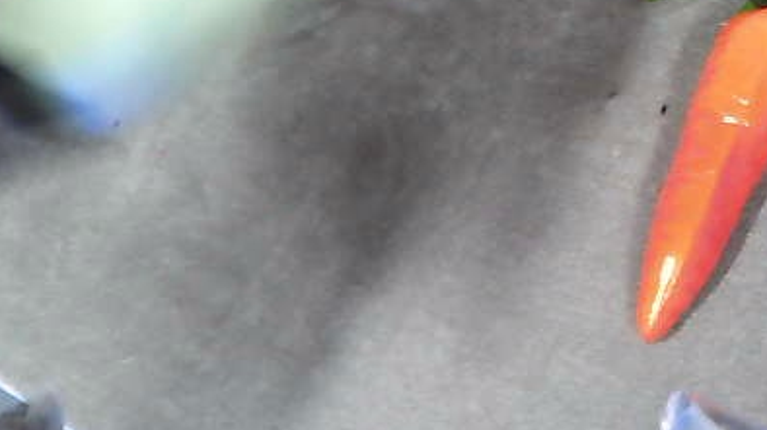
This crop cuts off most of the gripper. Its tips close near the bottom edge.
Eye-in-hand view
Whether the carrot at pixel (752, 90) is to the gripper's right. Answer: Yes
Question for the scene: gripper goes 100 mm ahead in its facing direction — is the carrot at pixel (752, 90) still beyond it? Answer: Yes
